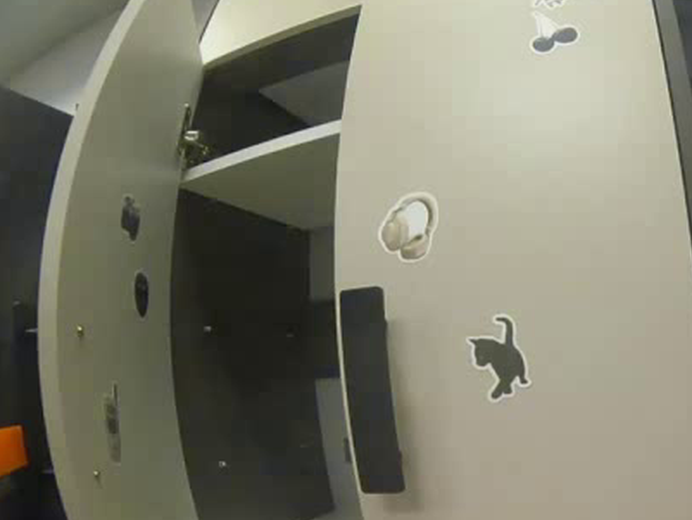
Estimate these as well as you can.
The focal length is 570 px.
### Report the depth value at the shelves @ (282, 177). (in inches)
Close to 24.9 in.

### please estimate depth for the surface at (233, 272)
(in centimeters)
Roughly 70.5 cm.

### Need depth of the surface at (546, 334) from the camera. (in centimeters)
The surface at (546, 334) sits about 33.4 cm away.

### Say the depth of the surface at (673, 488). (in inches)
The depth is 10.7 in.

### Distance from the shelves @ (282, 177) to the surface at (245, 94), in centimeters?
18.8 cm or so.

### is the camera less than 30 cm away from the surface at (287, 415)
no

